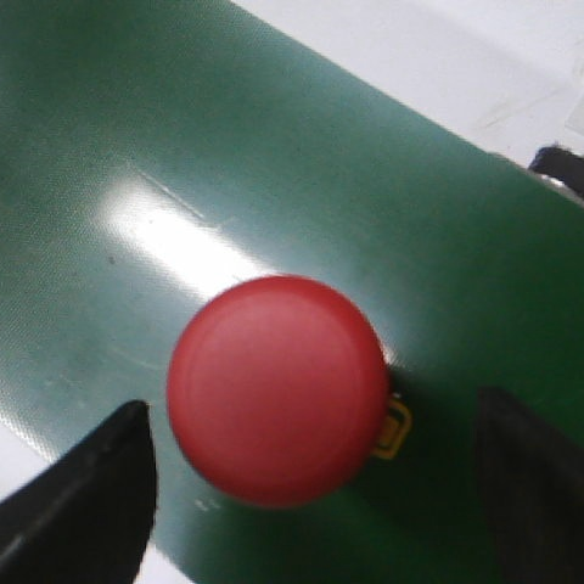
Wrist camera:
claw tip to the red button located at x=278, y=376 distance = 2.1 cm
